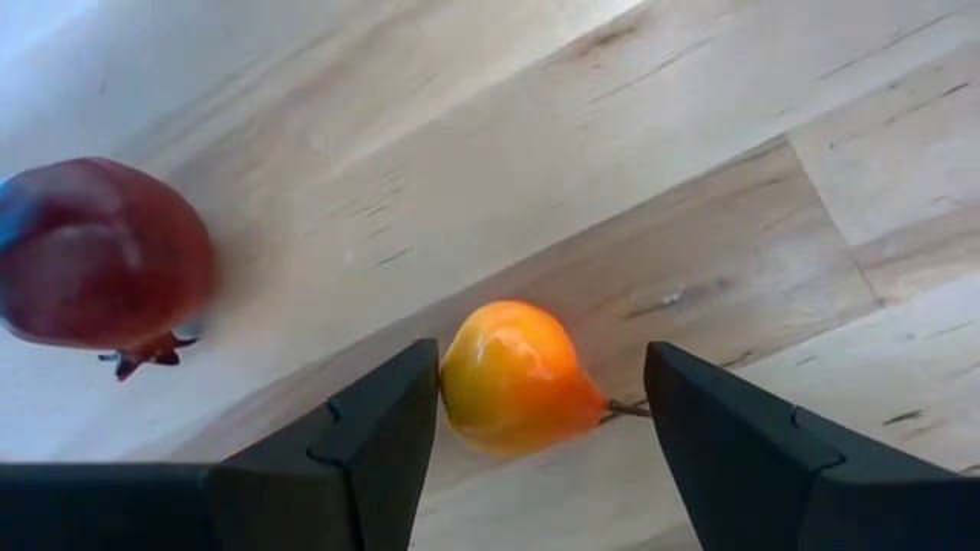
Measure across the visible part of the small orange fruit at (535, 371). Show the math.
Real size ~ 3.2 cm
Edges: (513, 300), (557, 441)
Size in pixels = sqrt((557 - 513)**2 + (441 - 300)**2) = 148 px
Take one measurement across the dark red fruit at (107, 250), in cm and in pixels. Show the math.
Real size ~ 4.5 cm
Edges: (107, 159), (107, 349)
Size in pixels = 349 - 159 = 190 px
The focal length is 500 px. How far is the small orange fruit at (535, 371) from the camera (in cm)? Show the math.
Distance from the camera = focal length * real size / size in pixels = 500 * 3.2 / 148 = 10.8 cm
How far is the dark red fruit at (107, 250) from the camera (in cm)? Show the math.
Distance from the camera = focal length * real size / size in pixels = 500 * 4.5 / 190 = 11.8 cm
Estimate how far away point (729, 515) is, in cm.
7.2
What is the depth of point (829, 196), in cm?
11.0
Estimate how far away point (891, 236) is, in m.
0.107
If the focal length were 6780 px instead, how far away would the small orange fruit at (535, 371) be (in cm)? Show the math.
Distance from the camera = focal length * real size / size in pixels = 6780 * 3.2 / 148 = 146.6 cm
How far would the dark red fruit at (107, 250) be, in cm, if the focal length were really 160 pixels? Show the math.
Distance from the camera = focal length * real size / size in pixels = 160 * 4.5 / 190 = 3.8 cm
